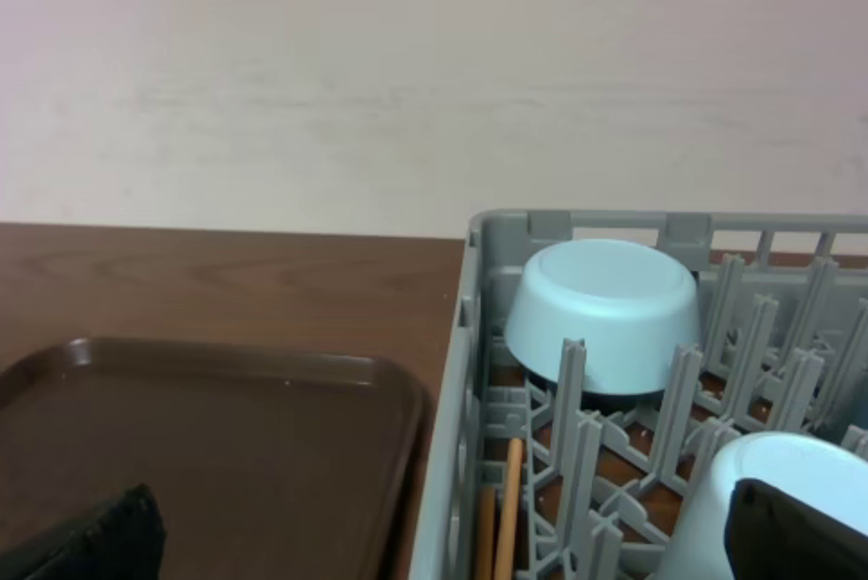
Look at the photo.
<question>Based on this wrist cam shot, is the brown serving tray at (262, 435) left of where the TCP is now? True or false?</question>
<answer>true</answer>
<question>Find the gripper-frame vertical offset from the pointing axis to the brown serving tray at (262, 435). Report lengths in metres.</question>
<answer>0.147 m down</answer>
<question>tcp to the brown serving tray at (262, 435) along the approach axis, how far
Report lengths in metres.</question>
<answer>0.229 m</answer>
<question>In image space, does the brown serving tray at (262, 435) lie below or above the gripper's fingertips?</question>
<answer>above</answer>
